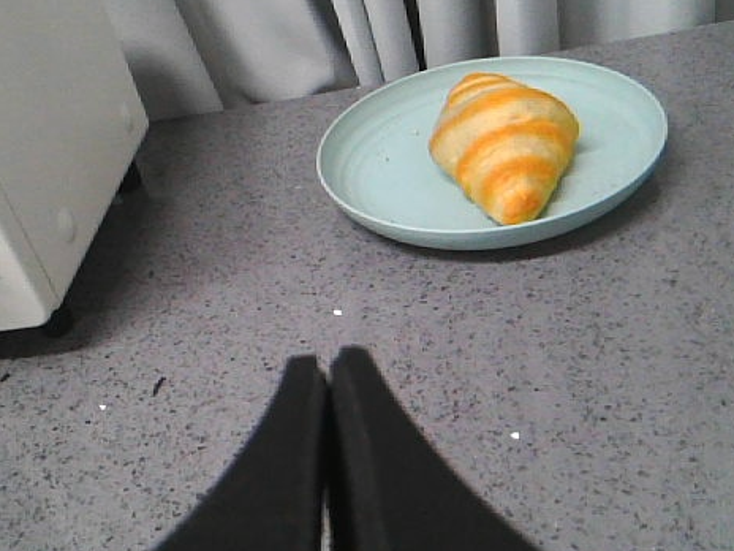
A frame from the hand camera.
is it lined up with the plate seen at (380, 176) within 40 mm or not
no
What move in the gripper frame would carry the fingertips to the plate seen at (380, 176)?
right by 35 mm; down by 85 mm; forward by 355 mm
